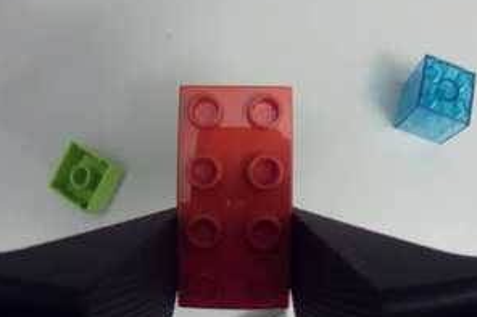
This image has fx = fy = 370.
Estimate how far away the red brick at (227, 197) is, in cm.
9.9
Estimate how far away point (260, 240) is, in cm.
9.3
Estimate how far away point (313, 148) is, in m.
0.201
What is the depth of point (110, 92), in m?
0.227
